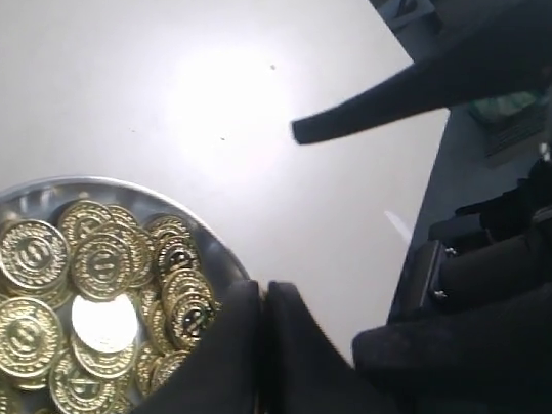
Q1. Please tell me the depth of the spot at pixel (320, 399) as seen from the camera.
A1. 7 cm.

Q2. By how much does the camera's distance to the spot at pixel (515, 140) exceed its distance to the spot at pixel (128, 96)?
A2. 319 cm.

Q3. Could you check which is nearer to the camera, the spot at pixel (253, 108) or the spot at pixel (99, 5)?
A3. The spot at pixel (99, 5).

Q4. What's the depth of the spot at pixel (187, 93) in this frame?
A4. 38 cm.

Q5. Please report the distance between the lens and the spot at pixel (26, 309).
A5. 22 cm.

